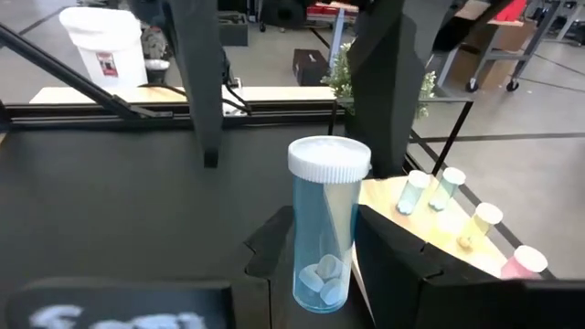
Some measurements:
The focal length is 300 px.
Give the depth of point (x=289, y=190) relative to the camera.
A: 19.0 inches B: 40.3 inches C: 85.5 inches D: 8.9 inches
A
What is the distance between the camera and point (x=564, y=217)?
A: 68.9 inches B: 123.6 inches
A
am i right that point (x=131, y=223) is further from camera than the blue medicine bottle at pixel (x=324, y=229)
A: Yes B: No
A
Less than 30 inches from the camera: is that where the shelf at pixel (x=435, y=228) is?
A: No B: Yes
B
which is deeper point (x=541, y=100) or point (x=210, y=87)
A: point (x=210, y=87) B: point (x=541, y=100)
B
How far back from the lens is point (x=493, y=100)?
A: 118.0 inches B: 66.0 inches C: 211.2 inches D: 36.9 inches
A
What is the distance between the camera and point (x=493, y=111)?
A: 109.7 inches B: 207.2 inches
A
